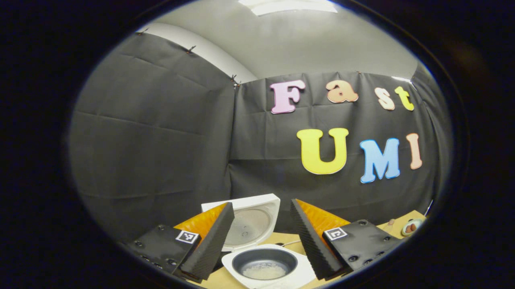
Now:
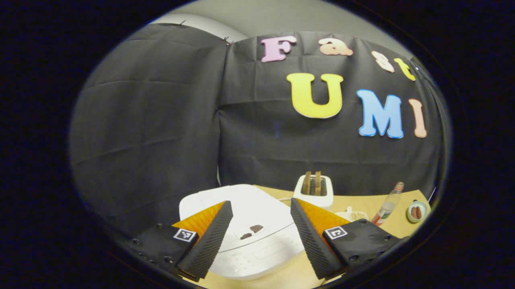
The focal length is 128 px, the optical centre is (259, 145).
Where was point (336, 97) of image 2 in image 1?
[342, 152]
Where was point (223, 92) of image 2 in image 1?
[233, 145]
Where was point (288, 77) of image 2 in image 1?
[298, 134]
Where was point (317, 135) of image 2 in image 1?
[324, 188]
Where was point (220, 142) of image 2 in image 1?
[230, 193]
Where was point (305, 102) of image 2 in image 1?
[314, 160]
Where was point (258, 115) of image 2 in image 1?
[269, 171]
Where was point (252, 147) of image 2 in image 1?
hidden
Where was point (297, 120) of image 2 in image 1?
[306, 176]
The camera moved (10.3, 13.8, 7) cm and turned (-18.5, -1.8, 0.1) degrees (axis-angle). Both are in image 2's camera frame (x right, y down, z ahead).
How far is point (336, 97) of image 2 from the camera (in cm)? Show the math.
Same point in image 1: (342, 152)
Lens distortion: too large to triangulate
Depth by eye ≈ 57.7 cm
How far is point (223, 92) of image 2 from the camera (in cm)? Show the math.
Same point in image 1: (233, 145)
Lens distortion: too large to triangulate
Depth by eye ≈ 91.2 cm
